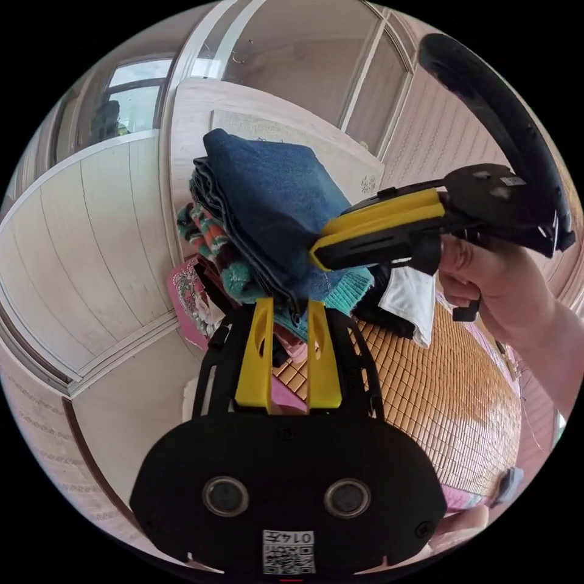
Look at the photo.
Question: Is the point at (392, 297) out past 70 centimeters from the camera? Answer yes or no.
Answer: no

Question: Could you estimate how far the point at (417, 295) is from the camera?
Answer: 44.9 centimeters

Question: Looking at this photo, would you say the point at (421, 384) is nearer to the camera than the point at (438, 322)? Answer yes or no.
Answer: yes

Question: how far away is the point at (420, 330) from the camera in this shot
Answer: 43.6 centimeters

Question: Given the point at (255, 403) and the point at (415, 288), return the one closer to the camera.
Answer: the point at (255, 403)

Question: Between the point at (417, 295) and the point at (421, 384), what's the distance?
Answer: 28.9 centimeters

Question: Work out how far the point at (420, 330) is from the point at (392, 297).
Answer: 14.9 centimeters

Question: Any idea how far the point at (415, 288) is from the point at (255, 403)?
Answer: 56.4 centimeters

